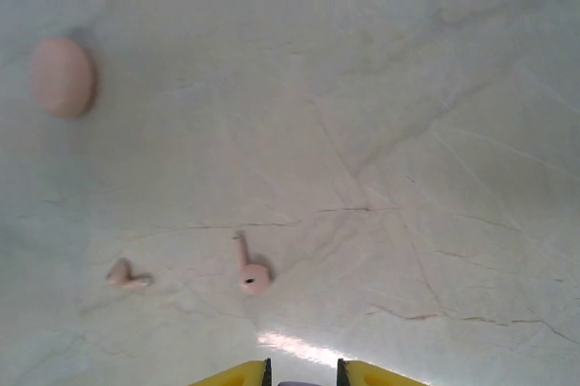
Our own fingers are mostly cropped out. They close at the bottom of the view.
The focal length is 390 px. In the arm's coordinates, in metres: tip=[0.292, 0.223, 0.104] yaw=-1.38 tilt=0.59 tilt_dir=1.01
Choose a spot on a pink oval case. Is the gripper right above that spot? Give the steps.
Pink oval case: pixel (63, 76)
Where the gripper would land: (304, 381)
Gap right in the image ≈ -0.200 m
Gap up in the image ≈ 0.126 m
Image right, in the arm's axes = (cos(yaw), sin(yaw)) = (cos(-1.38), sin(-1.38)) = (0.190, -0.982)
Image up, in the arm's axes = (-sin(yaw), cos(yaw)) = (0.982, 0.190)
Move = gap right × image right + gap up × image up = -0.200 × (0.190, -0.982) + 0.126 × (0.982, 0.190) = (0.086, 0.220) m
Target = tip + move = (0.292, 0.223) + (0.086, 0.220) = (0.378, 0.443) m
Length of the move = √(0.086² + 0.220²) = 0.236 m
Lined up (within 0.02 m)? 0.236 ≥ 0.02, so no
